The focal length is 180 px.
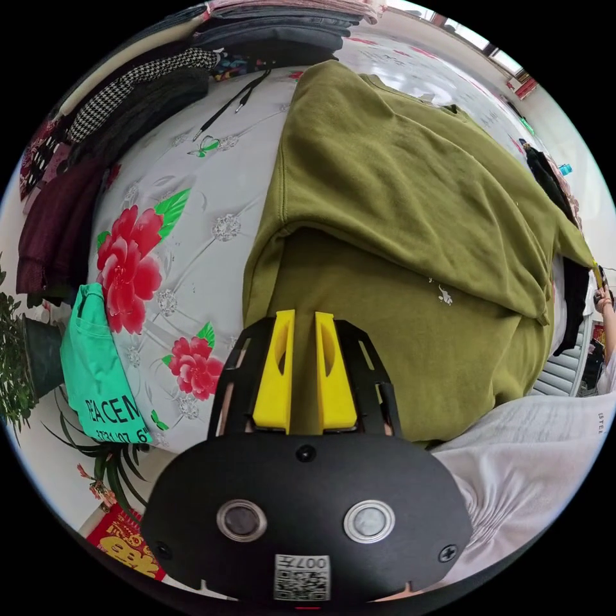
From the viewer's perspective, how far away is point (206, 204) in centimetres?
19.2

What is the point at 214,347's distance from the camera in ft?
0.669

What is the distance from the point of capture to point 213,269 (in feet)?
0.651

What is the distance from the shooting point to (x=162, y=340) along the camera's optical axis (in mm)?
202

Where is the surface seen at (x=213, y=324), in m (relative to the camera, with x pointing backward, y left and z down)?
(-0.203, 0.118, 0.014)

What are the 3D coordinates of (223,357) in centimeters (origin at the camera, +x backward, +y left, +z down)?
(-20.4, 10.7, 5.5)

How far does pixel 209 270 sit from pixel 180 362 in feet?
0.434

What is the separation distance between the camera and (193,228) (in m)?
0.194

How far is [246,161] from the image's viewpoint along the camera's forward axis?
190mm

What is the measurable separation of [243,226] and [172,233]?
0.112 metres

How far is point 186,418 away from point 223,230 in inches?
10.66

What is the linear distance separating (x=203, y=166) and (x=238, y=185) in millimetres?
84

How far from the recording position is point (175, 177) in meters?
0.187

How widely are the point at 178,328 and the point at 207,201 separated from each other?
175 mm

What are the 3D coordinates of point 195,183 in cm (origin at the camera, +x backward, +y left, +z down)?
(-18.9, 16.7, -18.9)

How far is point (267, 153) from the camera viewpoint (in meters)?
0.190

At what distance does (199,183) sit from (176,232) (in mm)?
80

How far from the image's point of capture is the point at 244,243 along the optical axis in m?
0.197
